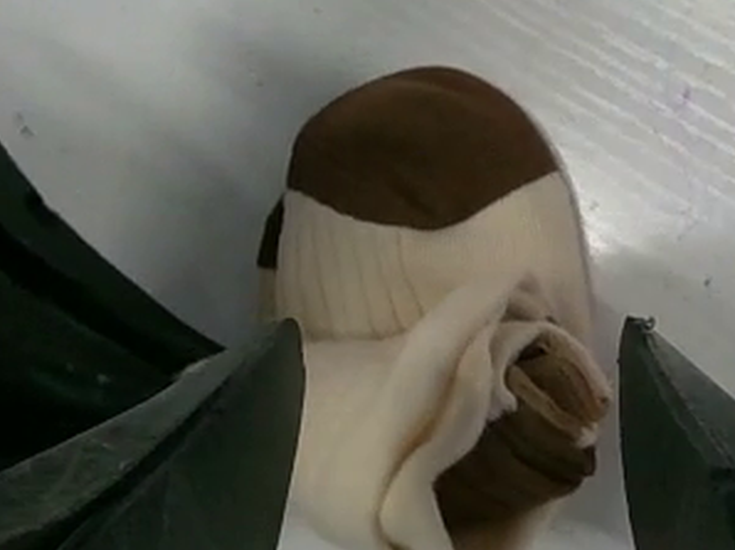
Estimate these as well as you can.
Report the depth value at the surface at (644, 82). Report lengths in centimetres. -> About 19.7 cm from the camera.
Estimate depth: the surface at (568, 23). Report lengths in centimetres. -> Estimated at 20.6 cm.
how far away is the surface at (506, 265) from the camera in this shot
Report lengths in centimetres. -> Around 20.1 cm.
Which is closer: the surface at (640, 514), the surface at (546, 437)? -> The surface at (640, 514), by the look of it.
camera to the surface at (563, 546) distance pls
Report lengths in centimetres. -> I'd estimate 21.6 cm.
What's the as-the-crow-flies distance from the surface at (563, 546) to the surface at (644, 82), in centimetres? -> Around 10.4 cm.
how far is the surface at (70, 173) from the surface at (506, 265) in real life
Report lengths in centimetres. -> Around 15.8 cm.
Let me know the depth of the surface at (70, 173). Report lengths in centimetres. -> About 30.3 cm from the camera.
